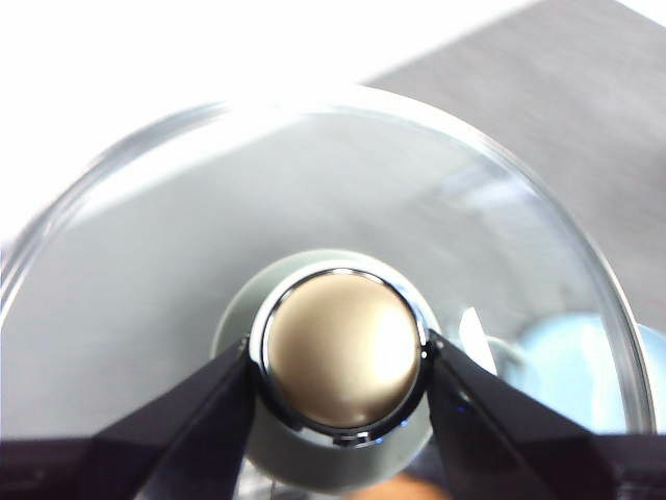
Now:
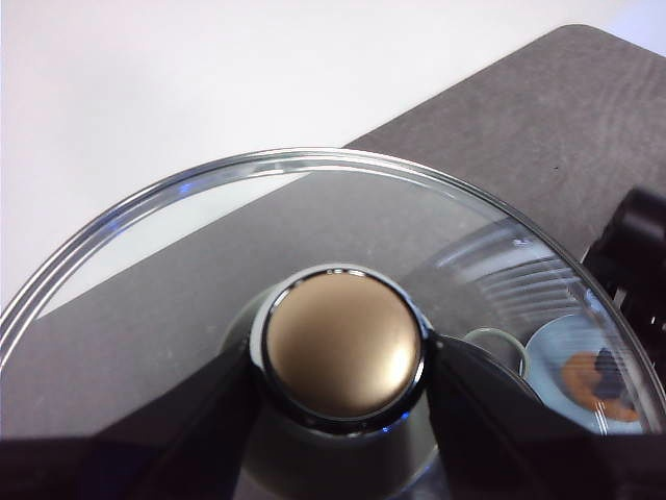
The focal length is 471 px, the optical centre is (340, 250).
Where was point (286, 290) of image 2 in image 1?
moved
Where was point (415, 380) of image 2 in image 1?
moved
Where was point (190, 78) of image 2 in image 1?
out of view
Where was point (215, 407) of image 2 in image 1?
on the gripper
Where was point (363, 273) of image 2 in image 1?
moved
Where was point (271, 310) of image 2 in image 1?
moved
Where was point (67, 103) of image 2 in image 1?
out of view
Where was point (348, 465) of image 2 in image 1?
moved
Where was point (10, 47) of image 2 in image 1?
out of view
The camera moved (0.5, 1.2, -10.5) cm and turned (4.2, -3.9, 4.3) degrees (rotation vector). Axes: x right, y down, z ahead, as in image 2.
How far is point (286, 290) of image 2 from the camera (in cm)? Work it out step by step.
Same point in image 1: it moved, so can't triangulate
Depth ≈ 11.4 cm
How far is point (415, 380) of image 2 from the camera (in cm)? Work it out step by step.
Same point in image 1: it moved, so can't triangulate
Depth ≈ 10.5 cm
